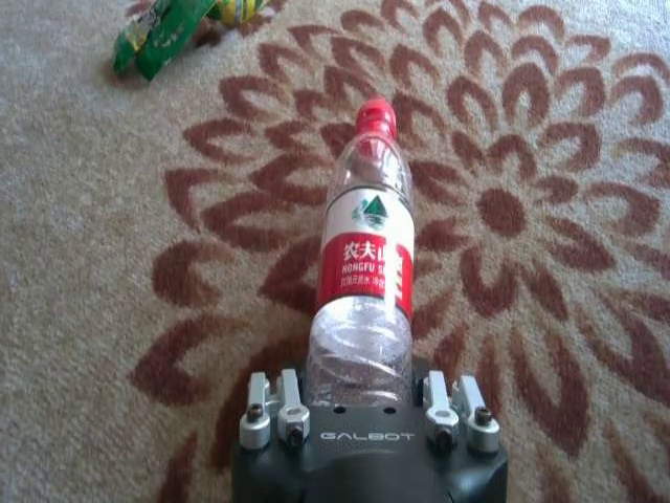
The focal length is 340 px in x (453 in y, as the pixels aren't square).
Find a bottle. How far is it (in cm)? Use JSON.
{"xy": [359, 358], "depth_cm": 16.6}
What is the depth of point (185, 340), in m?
0.23
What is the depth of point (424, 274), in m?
0.25
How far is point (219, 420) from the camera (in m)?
0.20
